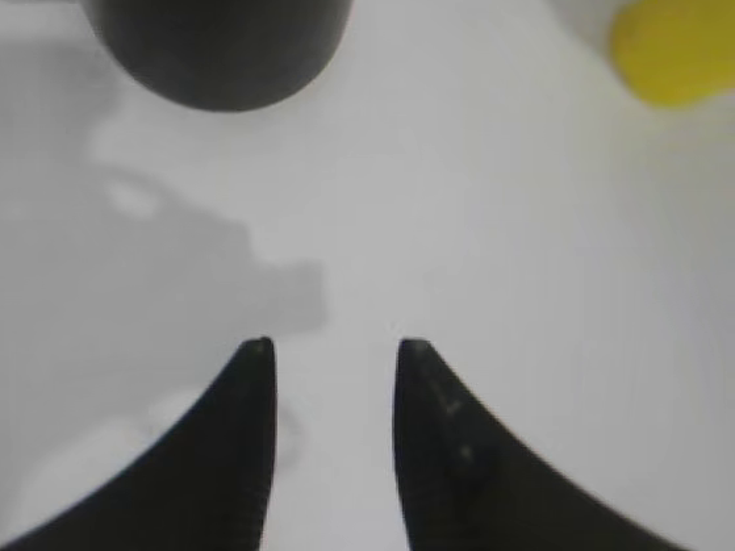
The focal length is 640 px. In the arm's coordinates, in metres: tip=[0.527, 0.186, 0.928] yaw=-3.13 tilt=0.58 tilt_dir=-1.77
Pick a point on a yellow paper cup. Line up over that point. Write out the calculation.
Yellow paper cup: at (676, 44)
Going straight down, the gripper lands at: (290, 374)
Gap right in the image ≈ 0.130 m
Gap up in the image ≈ 0.115 m
Image right, in the arm's axes = (cos(yaw), sin(yaw)) = (cos(-3.13), sin(-3.13)) = (-1.000, -0.012)
Image up, in the arm's axes = (-sin(yaw), cos(yaw)) = (0.012, -1.000)
Move = gap right * image right + gap up * image up = 0.130 * (-1.000, -0.012) + 0.115 * (0.012, -1.000) = (-0.129, -0.117) m
Goal = tip + move = (0.527, 0.186) + (-0.129, -0.117) = (0.398, 0.069) m
Length of the move = sqrt((-0.129)^2 + (-0.117)^2) = 0.174 m
Lined up before the move (within 0.02 m)? 0.174 >= 0.02, so no
